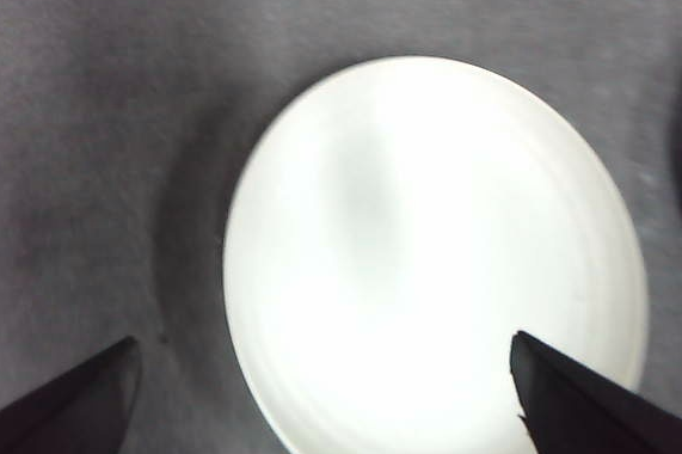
If the jaws kept going straight ahead, would they pass within 0.87 in of the white plate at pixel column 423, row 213? No
depth from camera for the white plate 10.6 in
